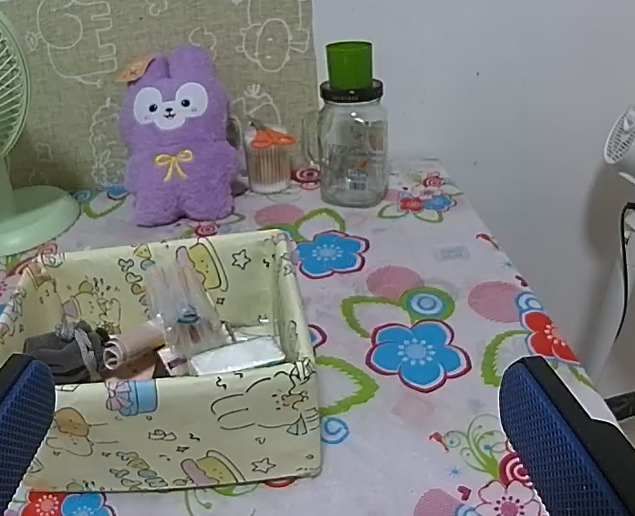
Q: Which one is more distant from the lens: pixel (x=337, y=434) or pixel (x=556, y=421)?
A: Pixel (x=337, y=434) is the more distant one.
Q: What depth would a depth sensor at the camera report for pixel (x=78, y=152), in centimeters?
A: Somewhere near 72.7 centimetres.
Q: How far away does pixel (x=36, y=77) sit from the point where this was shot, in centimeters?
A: Looks like 66.6 centimetres.
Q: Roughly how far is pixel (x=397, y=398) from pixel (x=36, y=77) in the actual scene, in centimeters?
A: My estimate is 61.8 centimetres.
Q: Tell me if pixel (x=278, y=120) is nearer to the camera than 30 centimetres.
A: no
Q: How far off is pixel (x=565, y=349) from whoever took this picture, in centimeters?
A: 41.9 centimetres from the camera.
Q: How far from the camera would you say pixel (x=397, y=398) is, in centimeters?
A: About 39.0 centimetres from the camera.
